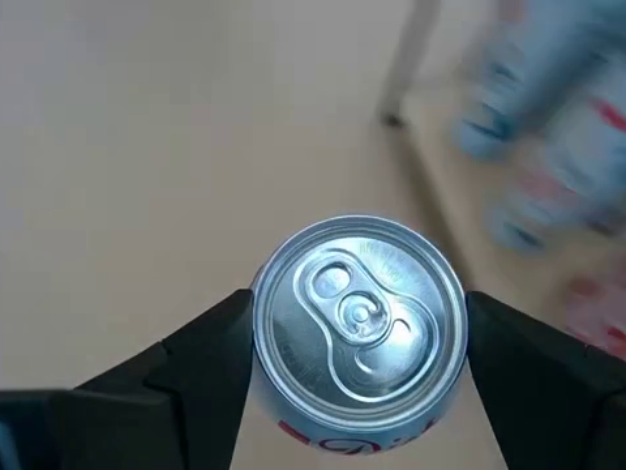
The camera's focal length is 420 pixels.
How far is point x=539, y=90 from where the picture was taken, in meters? 0.270 meters, roughly.
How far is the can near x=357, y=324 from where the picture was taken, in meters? 0.102 meters, roughly.
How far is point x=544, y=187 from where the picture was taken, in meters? 0.266 meters, roughly.
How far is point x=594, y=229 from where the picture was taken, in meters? 0.263 meters, roughly.
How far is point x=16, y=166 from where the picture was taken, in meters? 0.360 meters, roughly.
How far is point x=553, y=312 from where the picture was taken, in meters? 0.292 meters, roughly.
